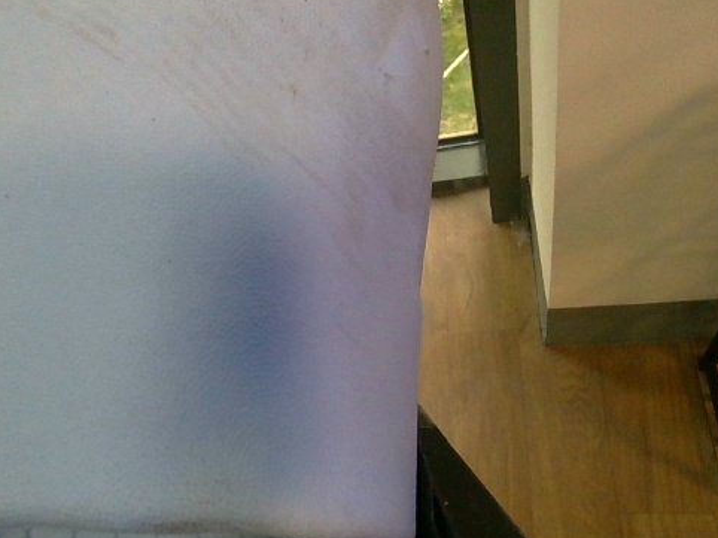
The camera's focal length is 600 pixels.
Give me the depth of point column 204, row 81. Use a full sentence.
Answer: Along the camera's viewing axis, point column 204, row 81 is 7.1 centimetres out.
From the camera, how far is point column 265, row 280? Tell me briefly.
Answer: Point column 265, row 280 sits 6.7 centimetres from the camera.
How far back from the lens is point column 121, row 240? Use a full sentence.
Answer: Seen from the camera, point column 121, row 240 lies at a depth of 6.6 centimetres.
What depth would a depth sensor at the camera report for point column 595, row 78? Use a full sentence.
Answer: The camera sees point column 595, row 78 at a depth of 48.2 centimetres.
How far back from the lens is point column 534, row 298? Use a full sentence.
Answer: The camera's distance to point column 534, row 298 comes out to 83.5 centimetres.
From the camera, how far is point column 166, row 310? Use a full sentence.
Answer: Looking through the camera, point column 166, row 310 is about 6.5 centimetres away.
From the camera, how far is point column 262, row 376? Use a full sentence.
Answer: Looking through the camera, point column 262, row 376 is about 6.4 centimetres away.
